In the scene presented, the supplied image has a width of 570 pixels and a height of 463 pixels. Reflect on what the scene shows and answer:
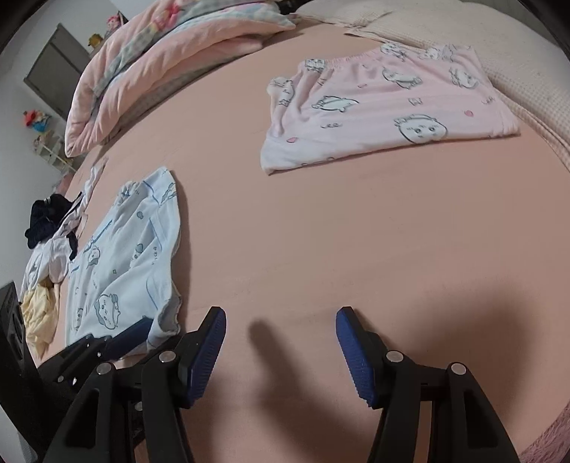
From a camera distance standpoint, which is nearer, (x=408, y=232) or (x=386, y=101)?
(x=408, y=232)

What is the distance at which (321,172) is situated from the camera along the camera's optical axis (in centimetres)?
17.4

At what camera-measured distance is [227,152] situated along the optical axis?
0.790 feet

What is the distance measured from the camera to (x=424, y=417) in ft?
0.24

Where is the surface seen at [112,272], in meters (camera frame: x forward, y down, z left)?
(0.218, 0.044, 0.207)

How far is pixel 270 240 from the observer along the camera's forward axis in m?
0.16

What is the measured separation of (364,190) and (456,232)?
68 mm

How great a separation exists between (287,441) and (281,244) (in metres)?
0.13

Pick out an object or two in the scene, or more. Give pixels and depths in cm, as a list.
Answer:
- pink printed garment (377, 103): 17.4 cm

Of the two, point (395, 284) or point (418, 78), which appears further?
point (418, 78)

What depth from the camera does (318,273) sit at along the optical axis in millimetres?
136

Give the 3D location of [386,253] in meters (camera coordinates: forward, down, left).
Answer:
(0.125, 0.012, -0.059)

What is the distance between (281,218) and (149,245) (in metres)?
0.14

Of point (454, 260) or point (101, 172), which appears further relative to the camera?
point (101, 172)

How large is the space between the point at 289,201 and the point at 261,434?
16.0cm

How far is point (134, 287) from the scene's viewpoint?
0.18 meters

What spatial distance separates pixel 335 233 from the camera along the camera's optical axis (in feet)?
0.47

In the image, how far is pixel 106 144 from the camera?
73.9cm
